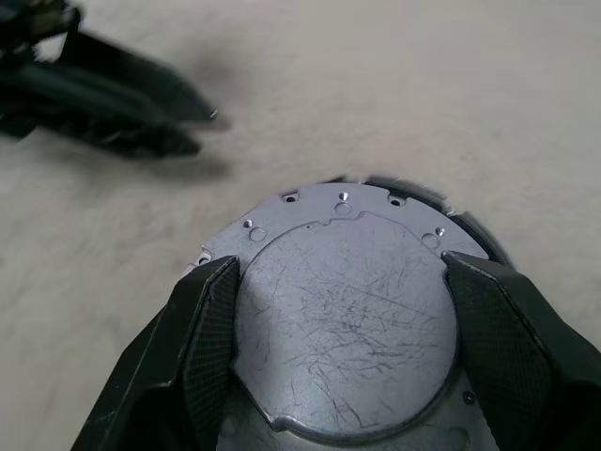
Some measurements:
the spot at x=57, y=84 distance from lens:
0.129 m
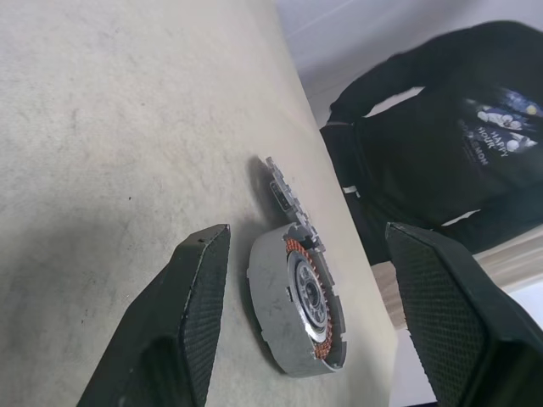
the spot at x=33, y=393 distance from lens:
0.076 m
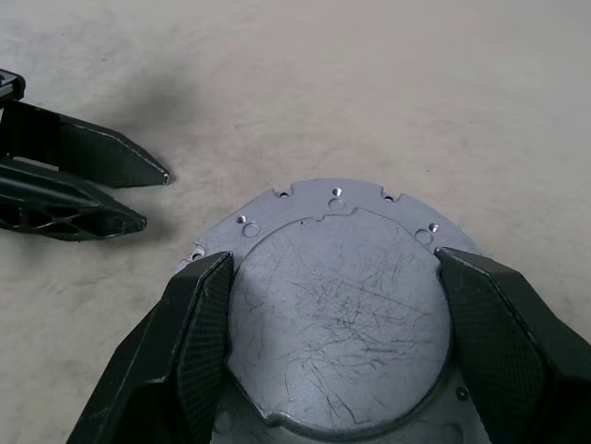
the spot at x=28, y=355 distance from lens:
0.133 m
